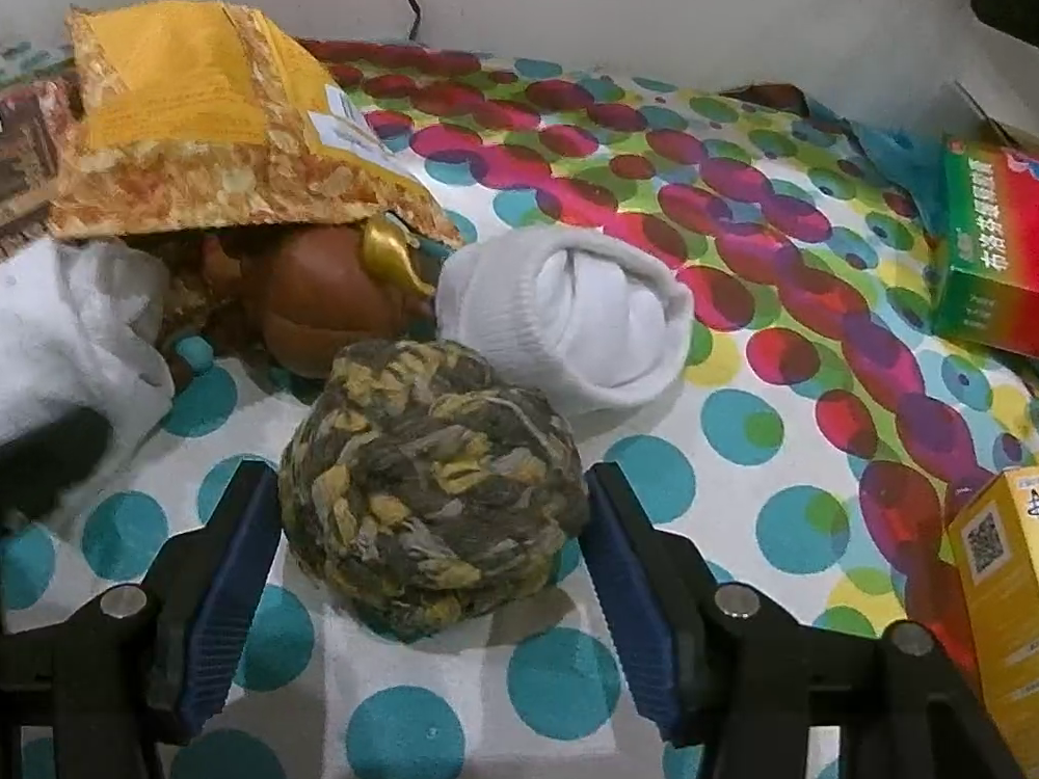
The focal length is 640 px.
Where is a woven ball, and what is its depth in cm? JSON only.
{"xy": [432, 491], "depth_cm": 9.4}
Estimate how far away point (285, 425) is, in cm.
15.9
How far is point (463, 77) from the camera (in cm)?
29.2
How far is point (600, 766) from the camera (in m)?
0.098
